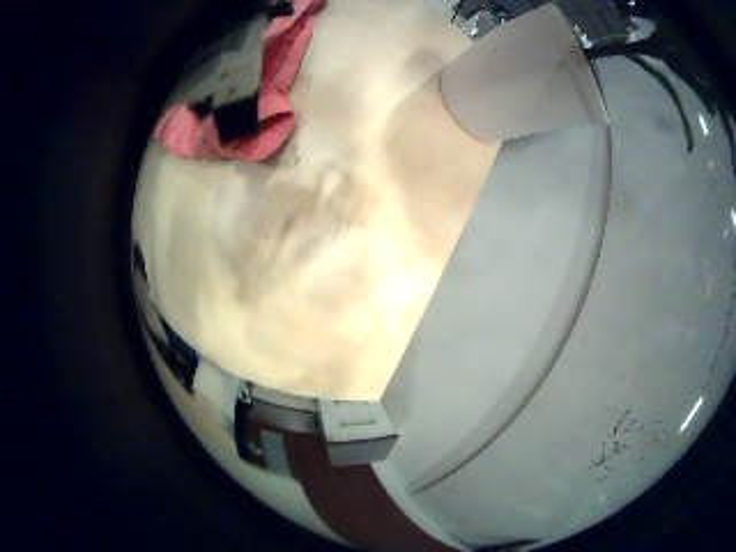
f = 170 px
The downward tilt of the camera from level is 66°.
